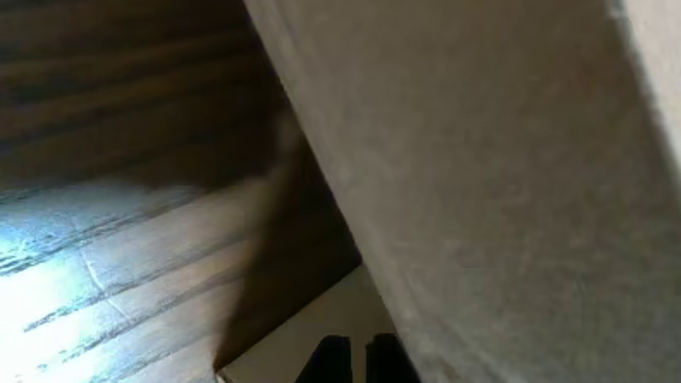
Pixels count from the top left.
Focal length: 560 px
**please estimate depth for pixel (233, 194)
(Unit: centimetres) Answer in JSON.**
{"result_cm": 11.0}

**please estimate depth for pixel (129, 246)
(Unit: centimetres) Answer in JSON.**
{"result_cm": 9.7}

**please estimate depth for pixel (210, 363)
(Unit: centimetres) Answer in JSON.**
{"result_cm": 13.2}

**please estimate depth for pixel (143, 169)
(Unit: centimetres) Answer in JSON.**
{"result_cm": 9.1}

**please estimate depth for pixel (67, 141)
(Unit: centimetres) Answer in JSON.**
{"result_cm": 7.9}

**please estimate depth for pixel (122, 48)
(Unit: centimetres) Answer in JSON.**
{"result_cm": 7.8}

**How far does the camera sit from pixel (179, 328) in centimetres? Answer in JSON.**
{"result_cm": 11.8}

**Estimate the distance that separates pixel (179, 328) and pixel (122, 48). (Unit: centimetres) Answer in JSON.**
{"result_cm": 6.3}

